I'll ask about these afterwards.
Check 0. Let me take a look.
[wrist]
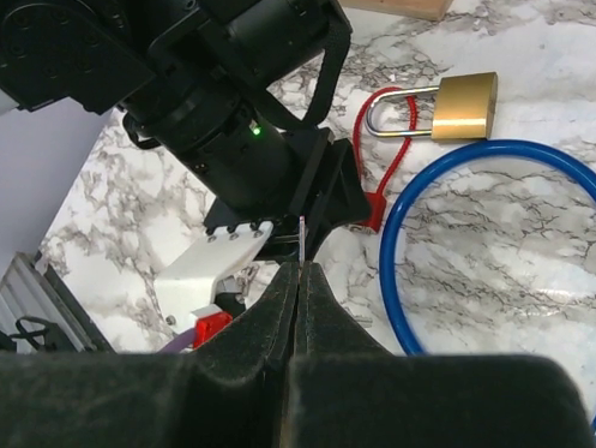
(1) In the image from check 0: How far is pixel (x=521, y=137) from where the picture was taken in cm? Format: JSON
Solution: {"value_cm": 34.6}
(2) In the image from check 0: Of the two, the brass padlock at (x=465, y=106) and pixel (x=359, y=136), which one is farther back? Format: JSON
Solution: {"value": "pixel (x=359, y=136)"}
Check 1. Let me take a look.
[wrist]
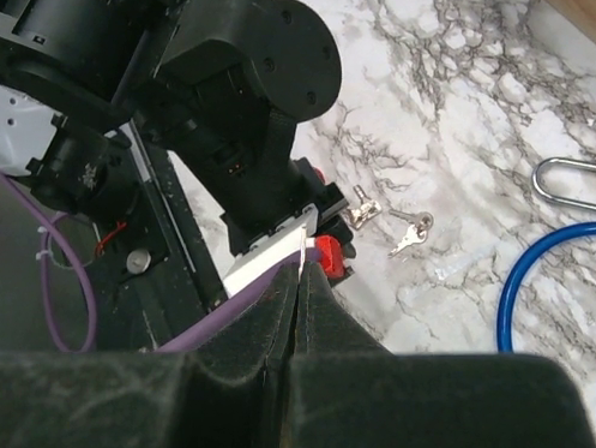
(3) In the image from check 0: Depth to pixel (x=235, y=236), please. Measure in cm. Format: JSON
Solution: {"value_cm": 28.5}
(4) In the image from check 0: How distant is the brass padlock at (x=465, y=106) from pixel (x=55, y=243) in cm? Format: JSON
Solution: {"value_cm": 62.6}
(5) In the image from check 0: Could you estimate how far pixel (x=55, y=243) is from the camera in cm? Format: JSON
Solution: {"value_cm": 72.4}
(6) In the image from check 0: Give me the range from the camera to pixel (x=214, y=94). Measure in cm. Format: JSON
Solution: {"value_cm": 24.7}
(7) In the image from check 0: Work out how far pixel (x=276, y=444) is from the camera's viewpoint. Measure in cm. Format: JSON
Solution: {"value_cm": 6.4}
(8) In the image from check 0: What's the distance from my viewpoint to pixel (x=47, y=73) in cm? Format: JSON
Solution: {"value_cm": 19.7}
